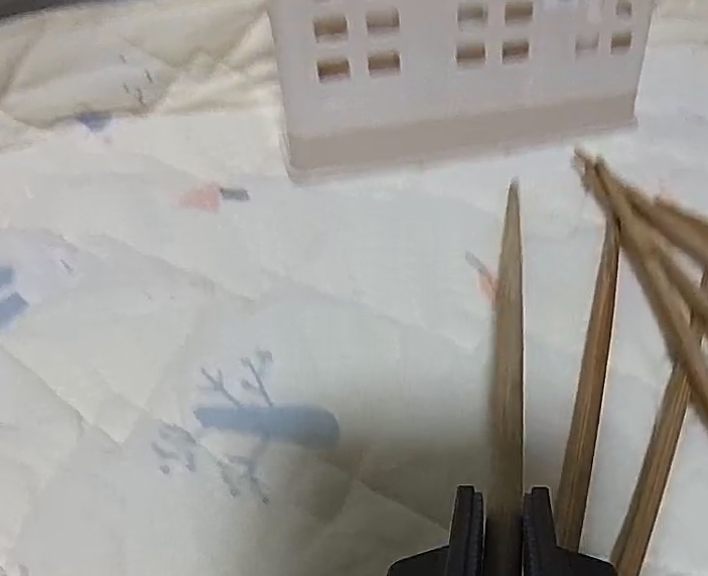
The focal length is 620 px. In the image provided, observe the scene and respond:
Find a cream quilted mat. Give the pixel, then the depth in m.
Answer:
[95,343], 0.223 m

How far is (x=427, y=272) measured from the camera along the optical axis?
234 mm

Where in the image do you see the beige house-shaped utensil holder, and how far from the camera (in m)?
(457, 21), 0.251 m

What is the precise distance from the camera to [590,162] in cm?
27.3

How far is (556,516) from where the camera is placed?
0.15 meters

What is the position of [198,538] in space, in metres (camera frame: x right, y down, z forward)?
(-0.046, 0.067, 0.161)

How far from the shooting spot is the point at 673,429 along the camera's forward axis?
166mm

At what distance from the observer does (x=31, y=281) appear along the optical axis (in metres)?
0.25

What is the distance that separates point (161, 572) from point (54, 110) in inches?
10.22

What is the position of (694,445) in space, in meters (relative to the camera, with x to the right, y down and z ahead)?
(0.101, 0.047, 0.161)

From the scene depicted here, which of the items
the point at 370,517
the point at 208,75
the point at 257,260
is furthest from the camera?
the point at 208,75

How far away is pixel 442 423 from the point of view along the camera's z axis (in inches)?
7.14

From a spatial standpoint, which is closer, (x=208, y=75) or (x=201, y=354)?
(x=201, y=354)

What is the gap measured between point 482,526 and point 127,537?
0.367 feet

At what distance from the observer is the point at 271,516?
164 mm

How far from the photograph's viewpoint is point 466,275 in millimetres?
231

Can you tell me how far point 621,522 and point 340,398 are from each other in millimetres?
92

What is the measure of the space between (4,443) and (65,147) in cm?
18.2

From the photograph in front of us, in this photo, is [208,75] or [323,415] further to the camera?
[208,75]
